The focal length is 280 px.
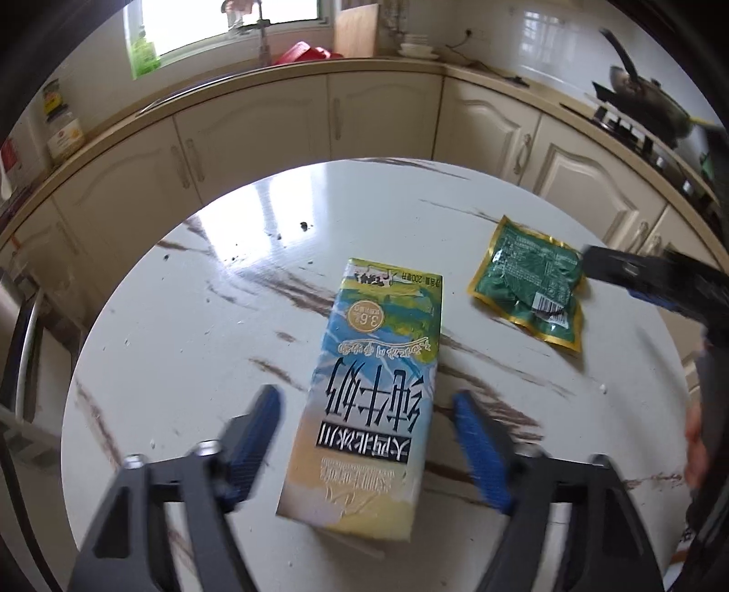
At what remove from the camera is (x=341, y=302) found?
0.389ft

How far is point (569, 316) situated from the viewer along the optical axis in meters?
0.171

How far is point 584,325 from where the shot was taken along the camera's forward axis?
16.9 centimetres

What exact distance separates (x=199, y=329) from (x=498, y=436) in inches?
6.47

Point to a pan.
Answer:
(638, 95)

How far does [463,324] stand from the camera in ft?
0.544

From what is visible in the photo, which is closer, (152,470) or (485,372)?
(152,470)

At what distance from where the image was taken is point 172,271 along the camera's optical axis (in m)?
0.185

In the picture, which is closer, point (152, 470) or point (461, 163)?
point (152, 470)

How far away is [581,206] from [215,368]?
0.730m

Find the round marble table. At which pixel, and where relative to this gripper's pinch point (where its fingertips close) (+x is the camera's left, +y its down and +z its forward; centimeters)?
(227,318), offset (8.5, -3.4, 3.0)

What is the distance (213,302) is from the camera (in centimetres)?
16.7

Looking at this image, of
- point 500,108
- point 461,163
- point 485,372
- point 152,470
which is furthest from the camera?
point 461,163

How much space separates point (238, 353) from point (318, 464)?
0.090 m

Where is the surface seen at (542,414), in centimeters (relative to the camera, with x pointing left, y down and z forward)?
(-9.5, 5.2, 13.4)

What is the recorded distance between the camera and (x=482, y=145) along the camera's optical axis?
0.668 m

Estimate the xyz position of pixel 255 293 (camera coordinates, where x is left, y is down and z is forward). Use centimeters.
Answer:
(7.2, -1.6, 17.3)

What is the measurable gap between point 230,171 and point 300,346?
56.8cm

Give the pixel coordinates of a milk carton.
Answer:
(374, 391)

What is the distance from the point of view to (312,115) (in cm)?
53.3

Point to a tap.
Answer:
(259, 25)
